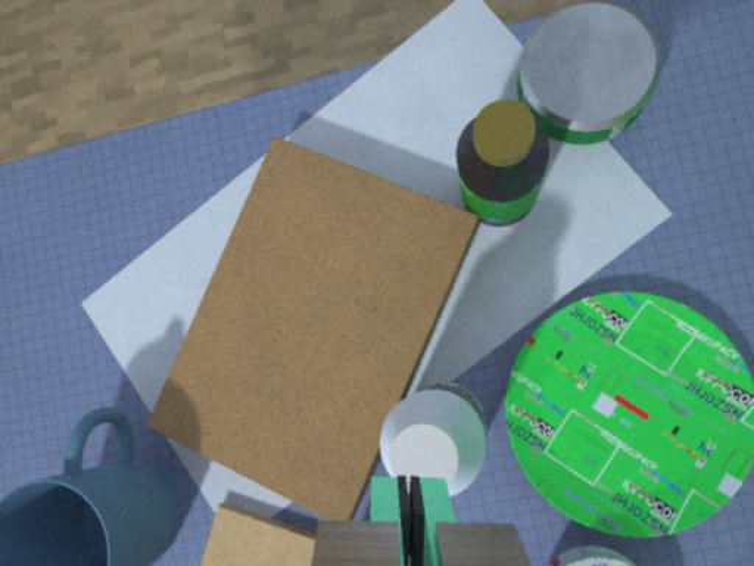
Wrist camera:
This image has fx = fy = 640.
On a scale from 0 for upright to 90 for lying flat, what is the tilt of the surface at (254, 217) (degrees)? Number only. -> 90
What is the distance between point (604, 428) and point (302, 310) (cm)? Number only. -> 20.5
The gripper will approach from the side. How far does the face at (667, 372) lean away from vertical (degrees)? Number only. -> 90
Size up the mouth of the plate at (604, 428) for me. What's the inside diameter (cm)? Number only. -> 14.5
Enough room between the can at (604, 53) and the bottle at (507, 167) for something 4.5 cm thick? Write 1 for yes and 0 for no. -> 0
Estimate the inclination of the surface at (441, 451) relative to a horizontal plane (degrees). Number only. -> 0
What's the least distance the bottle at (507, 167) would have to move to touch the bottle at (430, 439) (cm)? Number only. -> 10.7
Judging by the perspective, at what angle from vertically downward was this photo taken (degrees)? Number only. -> 12
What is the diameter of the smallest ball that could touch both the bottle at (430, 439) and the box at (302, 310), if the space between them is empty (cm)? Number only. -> 0.4
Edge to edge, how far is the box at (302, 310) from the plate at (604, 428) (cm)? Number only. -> 5.6
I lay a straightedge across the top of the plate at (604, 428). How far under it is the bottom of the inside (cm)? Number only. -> 1.2
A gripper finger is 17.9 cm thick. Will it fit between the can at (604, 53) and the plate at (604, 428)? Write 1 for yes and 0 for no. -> 0
